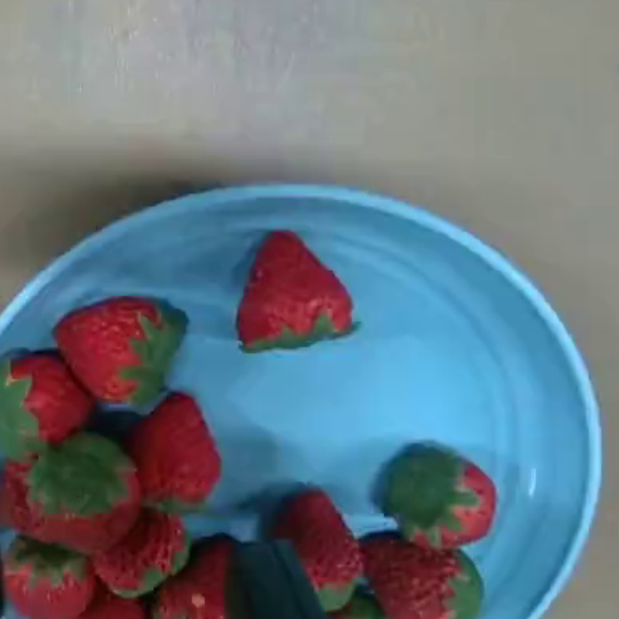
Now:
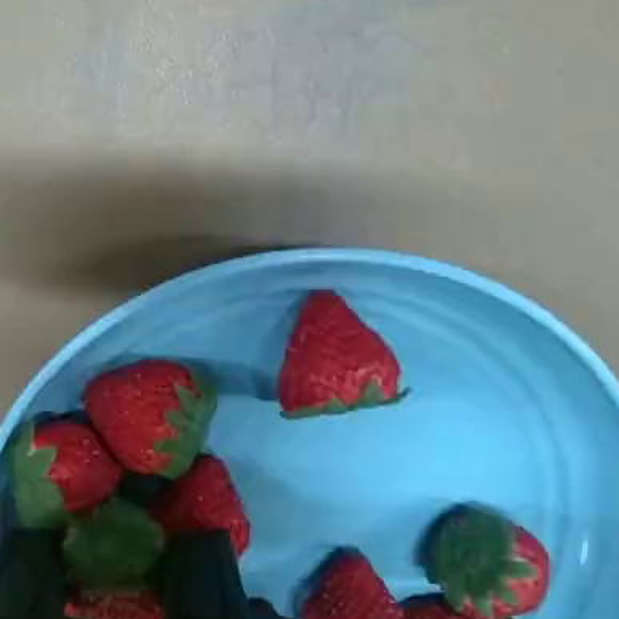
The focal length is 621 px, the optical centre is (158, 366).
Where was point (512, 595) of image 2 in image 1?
[460, 525]
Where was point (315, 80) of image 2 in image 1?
[275, 27]
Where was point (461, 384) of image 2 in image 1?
[415, 324]
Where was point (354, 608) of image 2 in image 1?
[315, 543]
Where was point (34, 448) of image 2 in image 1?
[10, 381]
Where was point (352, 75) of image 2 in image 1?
[310, 22]
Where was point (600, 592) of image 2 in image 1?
[543, 523]
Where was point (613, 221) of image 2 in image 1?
[559, 167]
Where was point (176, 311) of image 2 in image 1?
[142, 249]
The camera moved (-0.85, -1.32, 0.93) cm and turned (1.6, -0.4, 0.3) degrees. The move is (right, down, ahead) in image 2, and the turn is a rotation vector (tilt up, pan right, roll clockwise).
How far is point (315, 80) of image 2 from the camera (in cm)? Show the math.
Same point in image 1: (275, 27)
Lens distortion: small
Without the rotation = (275, 27) rotated by (-1.6, 0.4, -0.3) degrees = (276, 48)
Parallax in x = 276 − 315 = -39 px
Pixels from centre = 276 − 158 = 118 px
Depth = (focal length × move right − pixels from centre × move ahead) ÷ parallax = (621 × (-0.85) − 118 × 0.93) ÷ (-39) = (-527.85 − 109.74) ÷ (-39) = -637.59 ÷ (-39) = 16.3 cm
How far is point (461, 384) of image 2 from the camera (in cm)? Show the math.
Same point in image 1: (415, 324)
Lens distortion: small
Without the rotation = (415, 324) rotated by (-1.6, 0.4, -0.3) degrees = (420, 340)
Parallax in y = 340 − 384 = -44 px
Pixels from centre = 340 − 366 = -26 px
Depth = (focal length × move down − pixels from centre × move ahead) ÷ parallax = (621 × (-1.32) − (-26) × 0.93) ÷ (-44) = (-819.72 − (-24.18)) ÷ (-44) = -795.54 ÷ (-44) = 18.1 cm
